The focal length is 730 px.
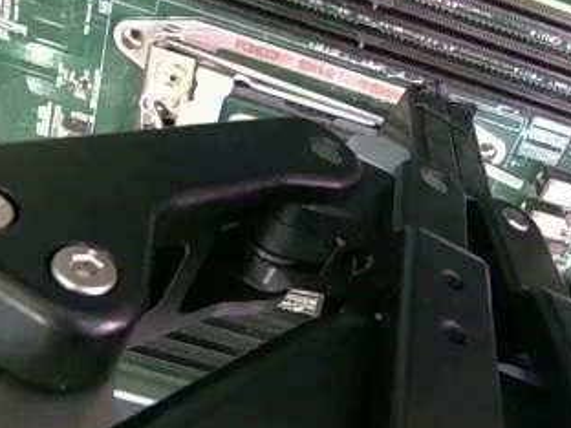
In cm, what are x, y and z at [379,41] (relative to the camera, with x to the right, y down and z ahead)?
(2.2, -4.1, 16.8)

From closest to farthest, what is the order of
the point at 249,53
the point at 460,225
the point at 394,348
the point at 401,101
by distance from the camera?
the point at 394,348
the point at 460,225
the point at 401,101
the point at 249,53

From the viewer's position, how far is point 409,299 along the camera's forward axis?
84mm

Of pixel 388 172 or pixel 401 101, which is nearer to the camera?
pixel 388 172

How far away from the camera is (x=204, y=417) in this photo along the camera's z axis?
0.07 meters

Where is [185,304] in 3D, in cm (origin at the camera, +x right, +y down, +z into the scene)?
(-1.4, 1.3, 10.4)

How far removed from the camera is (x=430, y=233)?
0.10m

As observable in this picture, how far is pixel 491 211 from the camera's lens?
0.395 ft

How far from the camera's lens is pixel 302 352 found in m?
0.08

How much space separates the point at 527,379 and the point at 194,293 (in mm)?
47

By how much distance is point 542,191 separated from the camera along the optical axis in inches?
7.16

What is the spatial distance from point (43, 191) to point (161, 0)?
106 millimetres

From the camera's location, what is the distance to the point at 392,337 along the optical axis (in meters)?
0.08

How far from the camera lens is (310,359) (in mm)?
80

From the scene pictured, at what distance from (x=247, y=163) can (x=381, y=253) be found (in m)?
0.02

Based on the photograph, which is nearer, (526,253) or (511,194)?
(526,253)

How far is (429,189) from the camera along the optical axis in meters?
0.11

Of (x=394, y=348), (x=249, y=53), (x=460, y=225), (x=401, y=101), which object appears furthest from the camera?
(x=249, y=53)

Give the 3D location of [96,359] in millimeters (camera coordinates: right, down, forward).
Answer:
(-18, 14, 74)

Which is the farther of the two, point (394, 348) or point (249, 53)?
point (249, 53)

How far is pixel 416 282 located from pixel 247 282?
0.03 m

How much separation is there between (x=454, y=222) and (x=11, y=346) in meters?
0.06

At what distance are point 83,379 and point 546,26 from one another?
132mm
